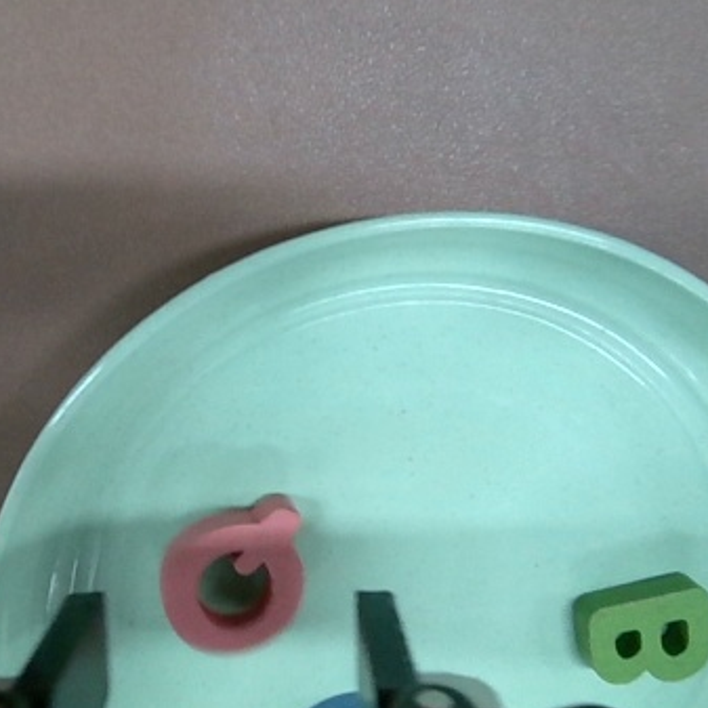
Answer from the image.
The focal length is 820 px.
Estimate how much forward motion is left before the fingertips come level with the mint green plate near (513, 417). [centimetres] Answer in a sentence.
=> Only counting the approach direction, the mint green plate is forward of the fingertip plane by 2.9 cm.
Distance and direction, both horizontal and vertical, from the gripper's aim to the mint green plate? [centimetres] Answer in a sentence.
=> Relative to where the gripper currently aims, the mint green plate lies 6.5 cm right and 3.8 cm up.
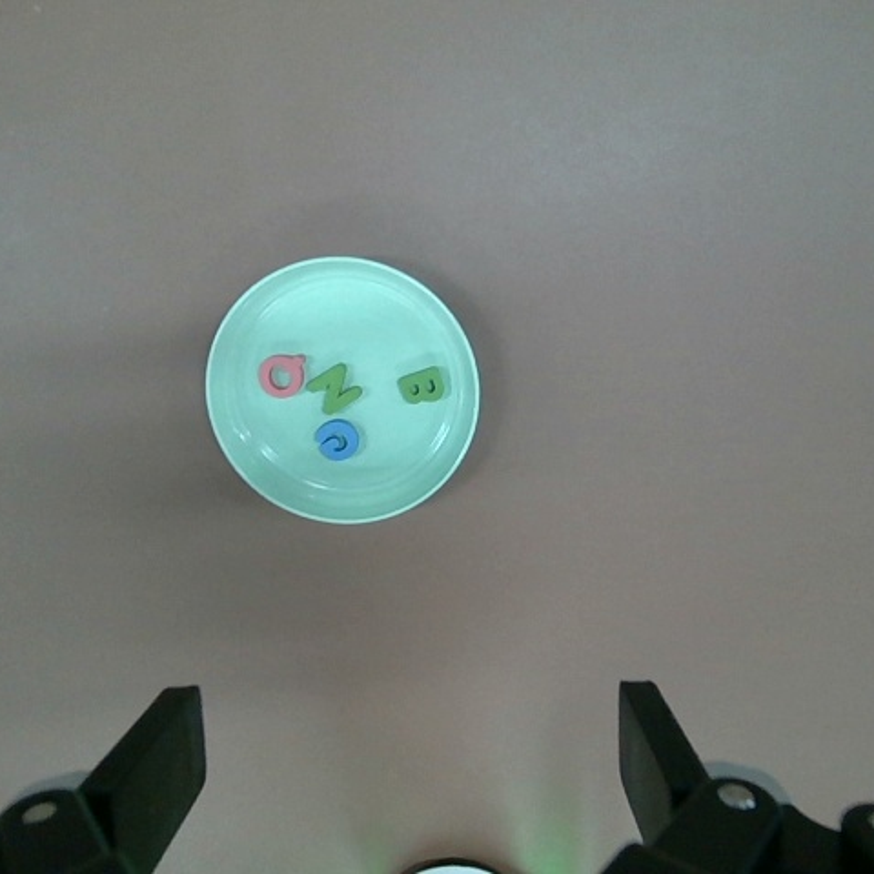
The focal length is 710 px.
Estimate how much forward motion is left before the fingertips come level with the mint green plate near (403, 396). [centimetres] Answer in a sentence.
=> Only counting the approach direction, the mint green plate is forward of the fingertip plane by 37.4 cm.
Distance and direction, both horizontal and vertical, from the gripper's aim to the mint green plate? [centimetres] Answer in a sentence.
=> Relative to where the gripper currently aims, the mint green plate lies 2.6 cm left and 5.0 cm up.
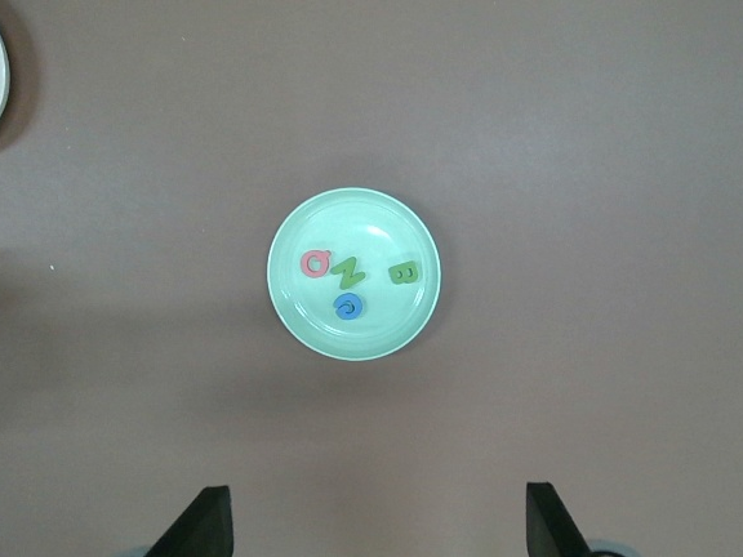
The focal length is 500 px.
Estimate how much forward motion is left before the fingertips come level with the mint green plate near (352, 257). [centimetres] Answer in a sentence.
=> Only counting the approach direction, the mint green plate near (352, 257) is forward of the fingertip plane by 43.4 cm.
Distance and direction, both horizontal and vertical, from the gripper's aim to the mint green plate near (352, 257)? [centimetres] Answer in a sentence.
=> Relative to where the gripper currently aims, the mint green plate near (352, 257) lies 5.4 cm left and 7.4 cm up.
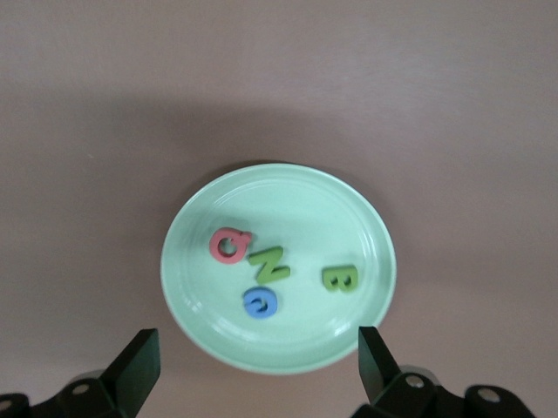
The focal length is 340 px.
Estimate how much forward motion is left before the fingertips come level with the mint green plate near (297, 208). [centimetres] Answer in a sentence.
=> Only counting the approach direction, the mint green plate is forward of the fingertip plane by 13.0 cm.
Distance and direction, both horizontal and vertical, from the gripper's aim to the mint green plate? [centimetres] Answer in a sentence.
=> Relative to where the gripper currently aims, the mint green plate lies 2.6 cm right and 4.7 cm up.
